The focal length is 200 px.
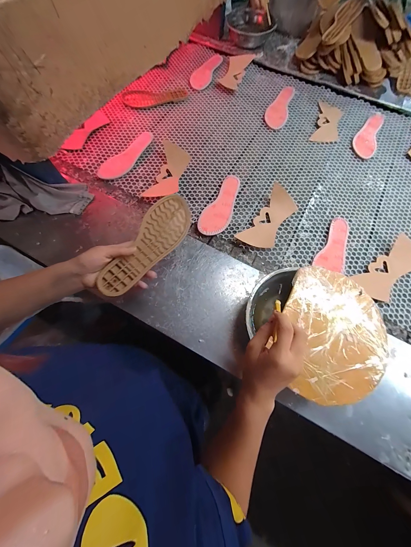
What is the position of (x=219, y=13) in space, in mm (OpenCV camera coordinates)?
(52, -970, 735)

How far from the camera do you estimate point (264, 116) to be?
0.732 metres

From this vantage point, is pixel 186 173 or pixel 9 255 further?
pixel 186 173

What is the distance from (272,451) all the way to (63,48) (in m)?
1.788

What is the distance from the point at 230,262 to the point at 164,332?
8.83 inches

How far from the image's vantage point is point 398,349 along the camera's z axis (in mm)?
448

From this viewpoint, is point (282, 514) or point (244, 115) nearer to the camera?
point (244, 115)

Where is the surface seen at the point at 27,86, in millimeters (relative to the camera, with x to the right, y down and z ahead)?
(-335, -351, 370)

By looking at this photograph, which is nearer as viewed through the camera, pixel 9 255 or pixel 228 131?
pixel 9 255

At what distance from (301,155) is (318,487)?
4.998 ft

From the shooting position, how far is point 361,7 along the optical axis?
69.2 centimetres

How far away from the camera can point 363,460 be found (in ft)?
3.376

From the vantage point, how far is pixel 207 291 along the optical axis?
0.470 m

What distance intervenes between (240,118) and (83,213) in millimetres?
652

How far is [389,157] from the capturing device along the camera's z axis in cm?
68.3

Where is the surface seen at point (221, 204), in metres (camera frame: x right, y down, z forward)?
(0.045, -0.202, 0.584)

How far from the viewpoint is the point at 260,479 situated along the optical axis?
1.090 meters

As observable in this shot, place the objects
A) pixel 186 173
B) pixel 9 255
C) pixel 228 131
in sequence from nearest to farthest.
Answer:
pixel 9 255
pixel 186 173
pixel 228 131

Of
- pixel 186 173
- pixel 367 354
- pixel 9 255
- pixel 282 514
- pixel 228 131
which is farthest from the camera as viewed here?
pixel 282 514

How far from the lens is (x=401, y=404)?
41.2 centimetres

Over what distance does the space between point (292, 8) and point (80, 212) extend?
3.778 feet

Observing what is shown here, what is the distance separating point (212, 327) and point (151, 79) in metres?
0.957

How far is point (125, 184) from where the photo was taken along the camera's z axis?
601 millimetres
